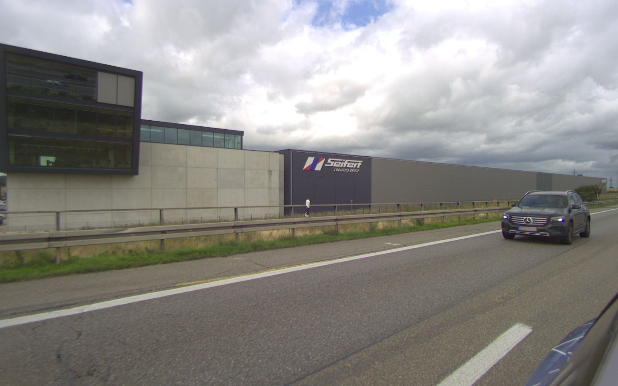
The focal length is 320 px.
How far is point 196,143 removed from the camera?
62.9 metres

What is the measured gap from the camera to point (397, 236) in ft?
35.8

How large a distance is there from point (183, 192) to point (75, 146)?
30.8m

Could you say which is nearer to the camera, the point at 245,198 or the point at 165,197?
the point at 165,197

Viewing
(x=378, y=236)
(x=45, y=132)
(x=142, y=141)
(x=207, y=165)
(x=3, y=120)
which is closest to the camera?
(x=378, y=236)

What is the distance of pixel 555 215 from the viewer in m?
9.88

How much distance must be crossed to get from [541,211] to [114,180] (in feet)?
196

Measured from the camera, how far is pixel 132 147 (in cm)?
5284

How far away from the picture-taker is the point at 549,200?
40.9ft

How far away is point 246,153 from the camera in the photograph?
69.6 m

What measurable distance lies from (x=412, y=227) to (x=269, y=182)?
61264 mm

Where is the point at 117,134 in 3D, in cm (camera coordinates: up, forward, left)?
(845, 5122, 2997)

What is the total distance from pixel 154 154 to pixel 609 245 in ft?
201

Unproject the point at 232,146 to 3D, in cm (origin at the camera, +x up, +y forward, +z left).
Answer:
(866, 6753, 1532)

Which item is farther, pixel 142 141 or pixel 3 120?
pixel 142 141

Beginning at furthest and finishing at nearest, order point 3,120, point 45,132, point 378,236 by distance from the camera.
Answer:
point 45,132, point 3,120, point 378,236

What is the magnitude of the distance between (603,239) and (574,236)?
752 millimetres

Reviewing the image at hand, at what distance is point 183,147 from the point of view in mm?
61414

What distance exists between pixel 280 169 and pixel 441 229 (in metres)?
66.2

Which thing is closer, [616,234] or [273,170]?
[616,234]

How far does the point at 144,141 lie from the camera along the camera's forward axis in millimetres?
57169

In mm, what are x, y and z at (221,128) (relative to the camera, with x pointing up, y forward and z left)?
(13179, 72004, 18723)

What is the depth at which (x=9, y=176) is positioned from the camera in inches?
1823
